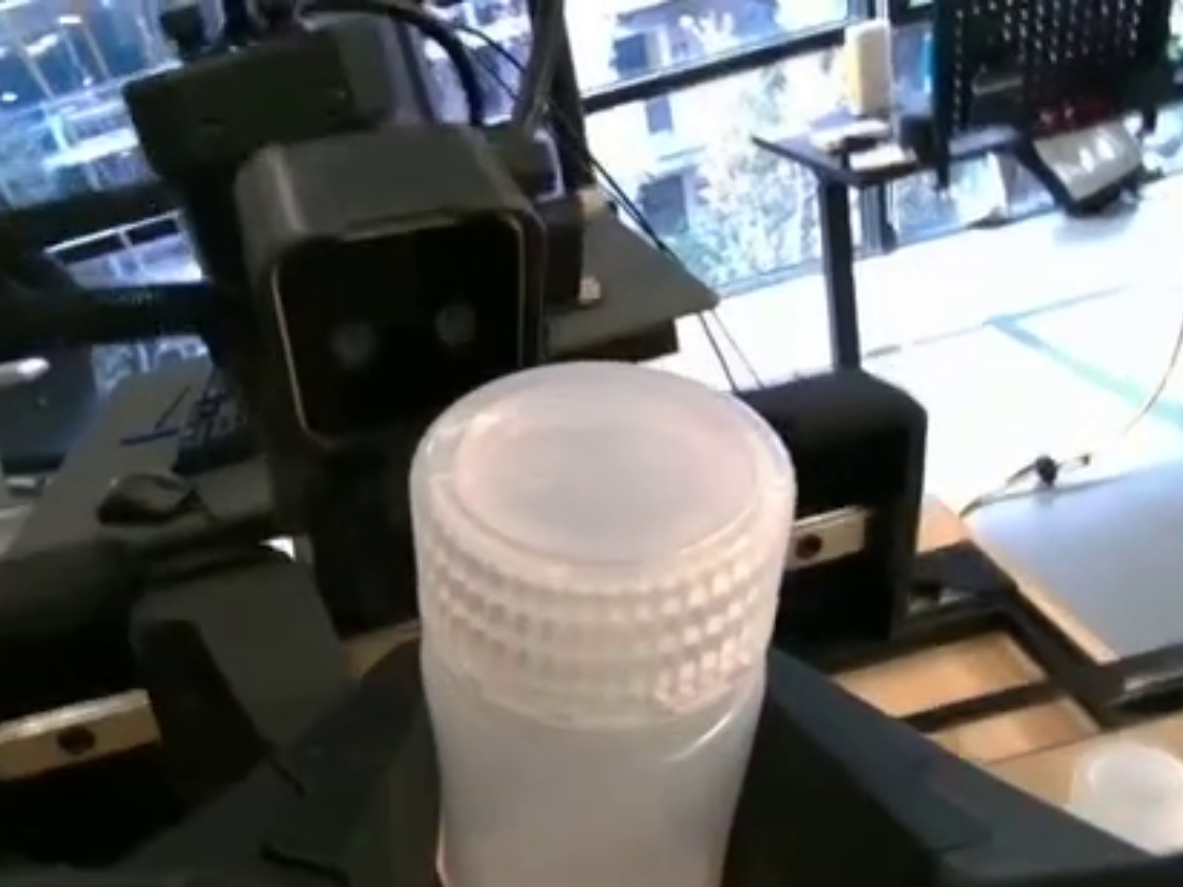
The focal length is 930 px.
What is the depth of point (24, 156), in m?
3.222
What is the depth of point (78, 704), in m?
0.158
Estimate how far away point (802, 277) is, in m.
3.621
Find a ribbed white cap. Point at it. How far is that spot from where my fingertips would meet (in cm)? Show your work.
Where the fingertips would meet: at (586, 675), depth ≈ 10.9 cm
Ribbed white cap: at (601, 475), depth ≈ 7.9 cm
Forward = object depth - fingertip depth = 7.9 - 10.9 = -3.0 cm
Right of the fingertips ≈ -0.2 cm
Down from the fingertips ≈ -2.2 cm
Distance = √(forward² + right² + down²) = √((-3.0)² + (-0.2)² + (-2.2)²) = 3.7 cm
